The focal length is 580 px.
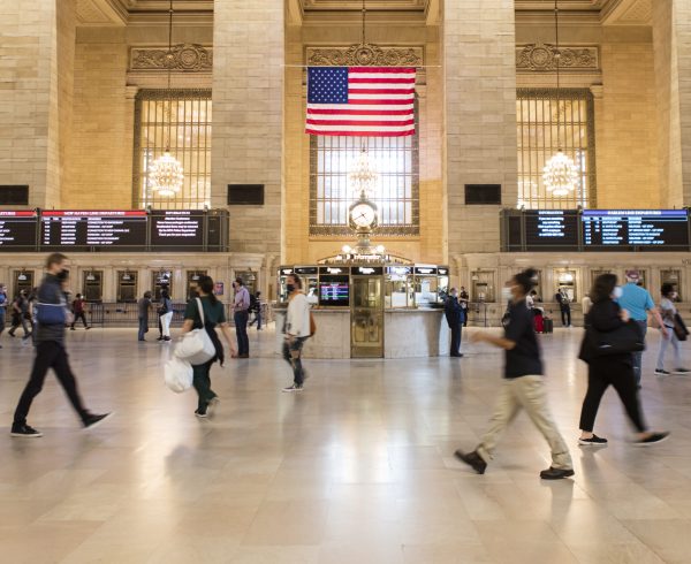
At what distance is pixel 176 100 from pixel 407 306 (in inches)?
815

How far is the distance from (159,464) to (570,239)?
17.6 metres

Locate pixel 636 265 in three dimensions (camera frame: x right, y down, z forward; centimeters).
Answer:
(970, -56, 1944)

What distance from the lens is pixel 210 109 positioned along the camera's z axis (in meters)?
27.9

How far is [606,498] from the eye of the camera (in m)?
3.51

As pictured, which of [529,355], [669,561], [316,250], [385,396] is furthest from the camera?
[316,250]

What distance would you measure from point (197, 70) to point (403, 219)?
11877 millimetres

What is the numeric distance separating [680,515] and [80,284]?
19863 millimetres

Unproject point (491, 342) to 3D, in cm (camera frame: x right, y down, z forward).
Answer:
(98, 41, 394)

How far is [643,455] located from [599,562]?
6.96ft

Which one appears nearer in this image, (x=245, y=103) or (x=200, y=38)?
(x=245, y=103)

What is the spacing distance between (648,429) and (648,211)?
16.6 meters

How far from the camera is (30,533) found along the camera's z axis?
2988mm

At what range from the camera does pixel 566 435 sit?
513 cm

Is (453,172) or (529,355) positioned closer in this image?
(529,355)

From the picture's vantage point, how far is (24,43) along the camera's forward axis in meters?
20.4

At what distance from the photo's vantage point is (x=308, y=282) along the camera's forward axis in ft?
38.2

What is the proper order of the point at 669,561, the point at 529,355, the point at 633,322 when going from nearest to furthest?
the point at 669,561
the point at 529,355
the point at 633,322

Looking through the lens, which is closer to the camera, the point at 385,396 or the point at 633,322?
the point at 633,322

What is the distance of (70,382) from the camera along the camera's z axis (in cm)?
534

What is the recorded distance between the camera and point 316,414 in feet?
19.7

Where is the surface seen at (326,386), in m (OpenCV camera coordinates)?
(-0.26, 1.41, 7.88)

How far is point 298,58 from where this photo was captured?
27.0 m
